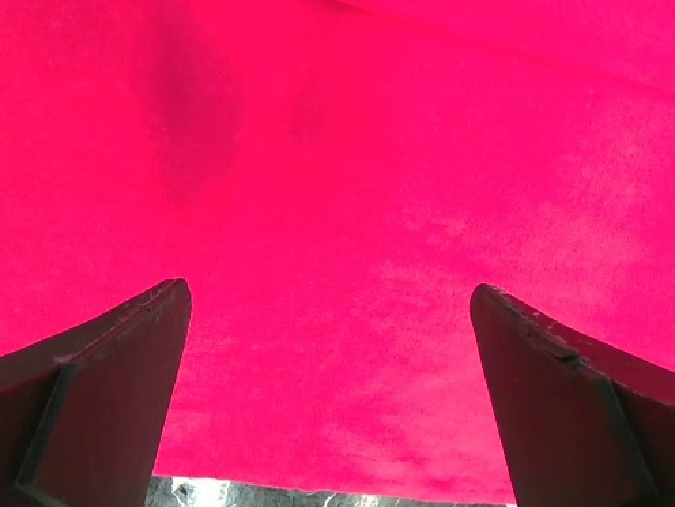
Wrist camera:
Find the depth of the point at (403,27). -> Roughly 0.183 m from the viewpoint.
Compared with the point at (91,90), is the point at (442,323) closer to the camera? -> no
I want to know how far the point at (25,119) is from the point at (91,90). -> approx 0.022 m
